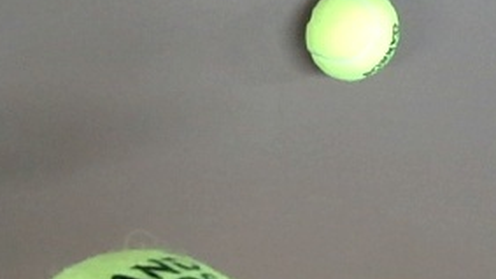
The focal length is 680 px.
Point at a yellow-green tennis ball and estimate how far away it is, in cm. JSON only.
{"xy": [353, 23], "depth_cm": 47.4}
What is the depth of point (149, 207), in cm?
58.5
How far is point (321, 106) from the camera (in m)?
0.556
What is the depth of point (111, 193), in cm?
58.0
